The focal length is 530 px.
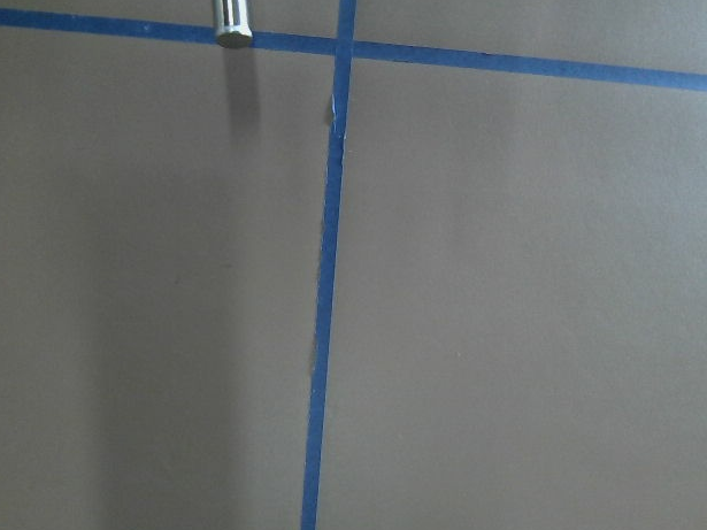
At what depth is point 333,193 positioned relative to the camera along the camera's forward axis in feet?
1.087

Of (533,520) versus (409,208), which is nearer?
(409,208)

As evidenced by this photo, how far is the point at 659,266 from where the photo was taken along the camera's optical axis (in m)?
0.345

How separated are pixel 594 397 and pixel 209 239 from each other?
270 millimetres

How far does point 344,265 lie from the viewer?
335mm

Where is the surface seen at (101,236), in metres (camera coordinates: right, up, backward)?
(-0.154, 0.018, -0.327)

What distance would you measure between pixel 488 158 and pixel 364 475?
0.720 feet

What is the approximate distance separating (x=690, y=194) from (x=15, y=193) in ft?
1.386

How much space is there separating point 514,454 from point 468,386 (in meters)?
0.057

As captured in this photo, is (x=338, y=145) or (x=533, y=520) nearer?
(x=338, y=145)

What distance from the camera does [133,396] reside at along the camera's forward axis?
13.24 inches

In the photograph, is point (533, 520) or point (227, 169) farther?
point (533, 520)

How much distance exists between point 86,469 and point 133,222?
0.161 metres

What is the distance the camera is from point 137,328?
33.3 cm

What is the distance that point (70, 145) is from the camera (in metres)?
0.321

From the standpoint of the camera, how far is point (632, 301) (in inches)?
13.63

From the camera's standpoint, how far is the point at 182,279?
1.087 ft

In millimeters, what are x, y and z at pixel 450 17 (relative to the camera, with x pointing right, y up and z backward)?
(59, 151, -325)

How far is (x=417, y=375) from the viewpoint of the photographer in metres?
0.344

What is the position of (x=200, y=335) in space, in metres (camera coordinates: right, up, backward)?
(-0.096, -0.044, -0.335)

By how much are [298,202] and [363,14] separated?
0.396 ft
